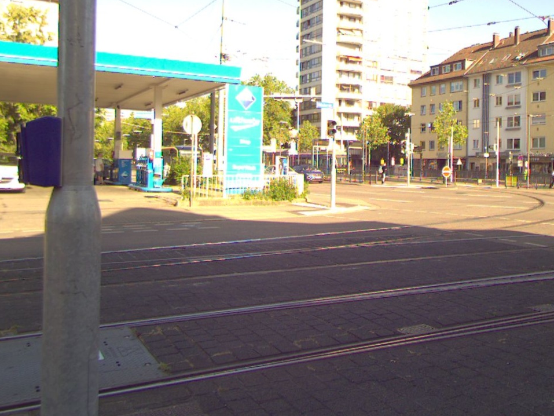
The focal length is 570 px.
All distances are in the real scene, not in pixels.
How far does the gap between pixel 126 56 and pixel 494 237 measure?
54.5ft

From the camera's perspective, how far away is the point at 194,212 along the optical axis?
616 inches

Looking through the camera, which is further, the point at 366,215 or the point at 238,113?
the point at 238,113

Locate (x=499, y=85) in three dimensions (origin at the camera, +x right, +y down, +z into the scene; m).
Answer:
(29.74, -15.61, 72.99)

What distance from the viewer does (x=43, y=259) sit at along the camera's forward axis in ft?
25.9

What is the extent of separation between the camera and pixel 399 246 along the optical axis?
915 centimetres

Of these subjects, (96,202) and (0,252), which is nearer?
(0,252)

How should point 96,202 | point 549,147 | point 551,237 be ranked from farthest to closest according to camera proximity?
point 549,147 → point 96,202 → point 551,237

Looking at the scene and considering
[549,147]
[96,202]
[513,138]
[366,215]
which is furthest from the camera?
[513,138]

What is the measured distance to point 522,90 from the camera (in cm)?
6968

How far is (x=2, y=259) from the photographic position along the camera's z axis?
778 centimetres

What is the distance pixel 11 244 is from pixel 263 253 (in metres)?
4.18

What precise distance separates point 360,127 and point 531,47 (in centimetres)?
2417

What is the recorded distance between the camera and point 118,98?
3345cm

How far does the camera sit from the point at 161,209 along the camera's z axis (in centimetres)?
1615

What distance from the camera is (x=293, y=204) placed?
60.8ft

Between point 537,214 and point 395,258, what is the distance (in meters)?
8.94

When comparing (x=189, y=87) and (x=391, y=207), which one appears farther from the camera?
(x=189, y=87)

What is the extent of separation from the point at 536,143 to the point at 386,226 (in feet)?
212

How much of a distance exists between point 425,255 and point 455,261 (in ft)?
2.25

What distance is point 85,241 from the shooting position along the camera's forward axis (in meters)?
9.83

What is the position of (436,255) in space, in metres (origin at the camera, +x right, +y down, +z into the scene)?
(2.33, 0.66, 8.22)

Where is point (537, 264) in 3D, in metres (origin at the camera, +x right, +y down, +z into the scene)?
(3.59, 0.75, 7.67)
